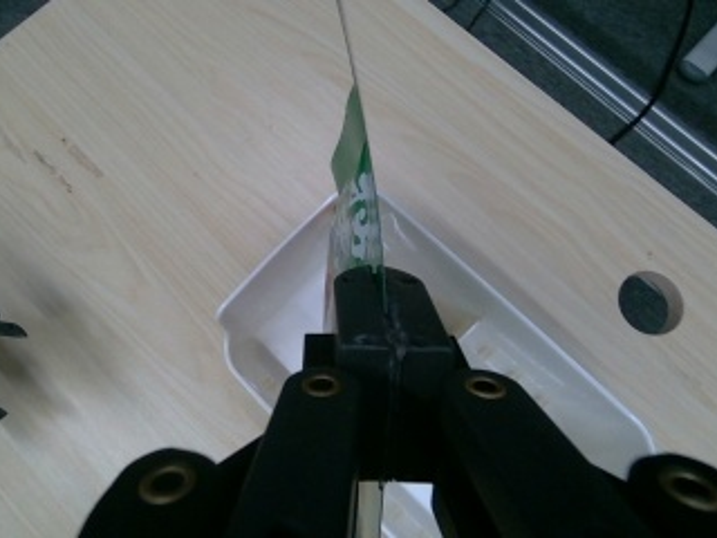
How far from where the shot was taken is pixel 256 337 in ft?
1.173

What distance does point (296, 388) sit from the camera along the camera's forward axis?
70 mm

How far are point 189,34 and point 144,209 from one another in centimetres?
16.6

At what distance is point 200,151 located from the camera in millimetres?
395

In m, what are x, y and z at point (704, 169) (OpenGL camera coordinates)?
(0.765, 0.221, -1.130)

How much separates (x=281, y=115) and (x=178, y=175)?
9.9 centimetres

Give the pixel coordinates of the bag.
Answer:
(357, 202)

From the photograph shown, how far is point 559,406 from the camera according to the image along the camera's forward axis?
0.335m

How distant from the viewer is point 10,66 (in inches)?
16.02

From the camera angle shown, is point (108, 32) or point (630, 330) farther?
point (108, 32)

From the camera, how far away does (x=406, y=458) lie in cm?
8.1

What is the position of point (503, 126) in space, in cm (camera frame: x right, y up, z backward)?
(12.0, 11.9, -41.4)

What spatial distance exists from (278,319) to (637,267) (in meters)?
0.280

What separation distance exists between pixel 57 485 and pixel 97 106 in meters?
0.303

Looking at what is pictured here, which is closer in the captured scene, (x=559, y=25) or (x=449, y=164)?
(x=449, y=164)

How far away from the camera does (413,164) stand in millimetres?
403

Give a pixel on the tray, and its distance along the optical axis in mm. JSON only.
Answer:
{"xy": [269, 303], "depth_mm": 339}

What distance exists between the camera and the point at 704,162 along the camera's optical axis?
1133 mm

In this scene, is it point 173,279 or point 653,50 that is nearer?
point 173,279
